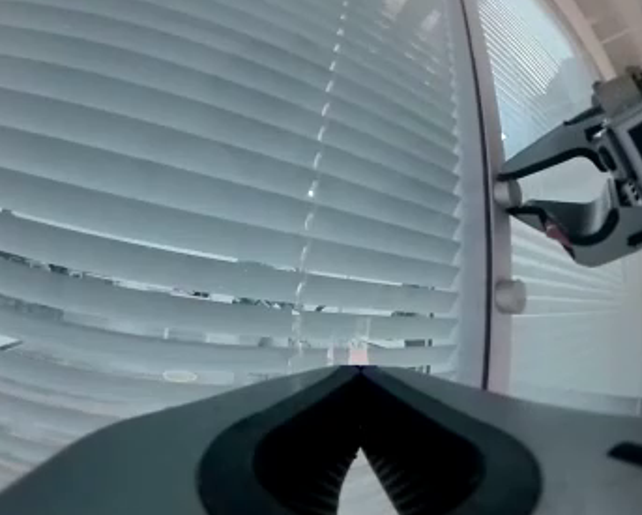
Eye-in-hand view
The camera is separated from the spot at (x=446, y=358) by 23.0 cm.
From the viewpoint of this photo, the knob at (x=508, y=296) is 21.6 cm away.
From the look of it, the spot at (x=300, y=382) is 9.5 cm from the camera.
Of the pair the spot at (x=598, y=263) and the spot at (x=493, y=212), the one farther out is the spot at (x=493, y=212).
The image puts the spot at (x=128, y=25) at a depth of 14.3 cm.
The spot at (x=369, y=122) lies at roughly 21.6 cm from the camera.
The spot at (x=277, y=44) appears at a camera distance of 18.7 cm.
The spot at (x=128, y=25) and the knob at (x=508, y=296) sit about 36.9 cm from each other.
